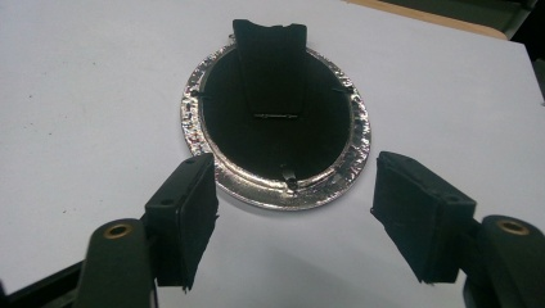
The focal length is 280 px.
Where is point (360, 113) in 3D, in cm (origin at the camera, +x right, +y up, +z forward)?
(6.1, 2.8, 19.3)

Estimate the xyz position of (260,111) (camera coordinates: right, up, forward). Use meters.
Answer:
(-0.007, 0.027, 0.179)

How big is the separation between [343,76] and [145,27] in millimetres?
193

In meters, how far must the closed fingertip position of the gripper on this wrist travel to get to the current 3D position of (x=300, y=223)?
0.042

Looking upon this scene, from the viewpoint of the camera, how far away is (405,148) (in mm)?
187

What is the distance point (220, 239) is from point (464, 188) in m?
0.148

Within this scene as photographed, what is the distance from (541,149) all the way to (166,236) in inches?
10.22

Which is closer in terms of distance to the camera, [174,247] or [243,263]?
[174,247]

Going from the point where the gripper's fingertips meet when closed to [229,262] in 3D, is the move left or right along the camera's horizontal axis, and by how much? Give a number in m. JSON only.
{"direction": "left", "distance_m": 0.028}

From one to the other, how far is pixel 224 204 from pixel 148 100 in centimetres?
10.2

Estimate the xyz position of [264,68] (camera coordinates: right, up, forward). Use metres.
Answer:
(-0.006, 0.063, 0.205)

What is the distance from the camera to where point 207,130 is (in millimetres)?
170

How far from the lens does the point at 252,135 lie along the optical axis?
0.169m

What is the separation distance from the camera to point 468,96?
238 millimetres

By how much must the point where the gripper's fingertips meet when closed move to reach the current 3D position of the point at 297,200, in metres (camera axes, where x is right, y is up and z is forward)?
(0.005, -0.018, 0.034)

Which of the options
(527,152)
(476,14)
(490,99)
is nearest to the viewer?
(527,152)

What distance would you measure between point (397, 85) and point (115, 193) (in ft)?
0.742

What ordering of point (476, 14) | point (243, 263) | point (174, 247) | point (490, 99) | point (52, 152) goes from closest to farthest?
point (174, 247) < point (243, 263) < point (52, 152) < point (490, 99) < point (476, 14)

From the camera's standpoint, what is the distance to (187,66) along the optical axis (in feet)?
0.749

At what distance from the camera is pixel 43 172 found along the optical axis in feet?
0.486

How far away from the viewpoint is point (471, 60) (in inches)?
11.18

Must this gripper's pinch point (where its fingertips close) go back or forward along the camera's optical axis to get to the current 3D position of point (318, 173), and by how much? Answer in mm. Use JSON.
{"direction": "forward", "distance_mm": 44}

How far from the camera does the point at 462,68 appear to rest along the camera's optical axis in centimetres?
27.1

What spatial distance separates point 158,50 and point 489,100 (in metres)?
0.287

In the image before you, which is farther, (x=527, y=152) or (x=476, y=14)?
(x=476, y=14)

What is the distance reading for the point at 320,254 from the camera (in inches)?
5.20
